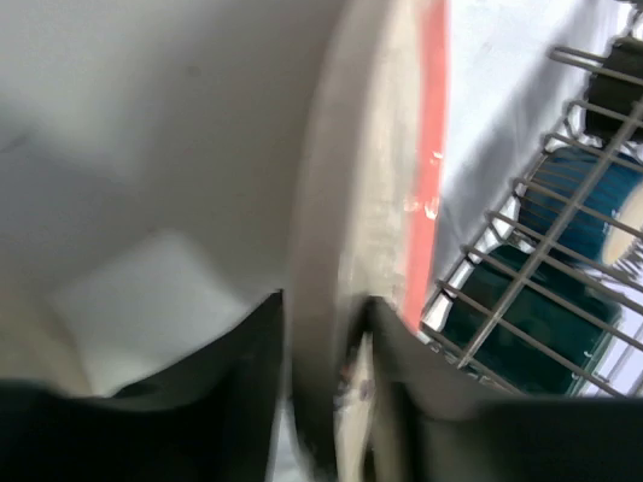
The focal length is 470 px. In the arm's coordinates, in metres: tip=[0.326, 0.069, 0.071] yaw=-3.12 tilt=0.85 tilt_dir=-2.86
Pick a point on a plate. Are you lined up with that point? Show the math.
Plate: pixel (348, 197)
Where the gripper would land, going straight down: (209, 222)
Offset right in the image ≈ -0.008 m, ignoring height (the point only appears right of the landing spot because of the viewpoint)
Offset up in the image ≈ 0.051 m
Image right, in the arm's axes = (cos(yaw), sin(yaw)) = (cos(-3.12), sin(-3.12)) = (-1.000, -0.022)
Image up, in the arm's axes = (-sin(yaw), cos(yaw)) = (0.022, -1.000)
Move = offset right × image right + offset up × image up = -0.008 × (-1.000, -0.022) + 0.051 × (0.022, -1.000) = (0.009, -0.051) m
New position = tip + move = (0.326, 0.069) + (0.009, -0.051) = (0.335, 0.018) m
Distance to move = √(0.009² + (-0.051)²) = 0.052 m
Lined up (within 0.02 m)? 0.052 ≥ 0.02, so no
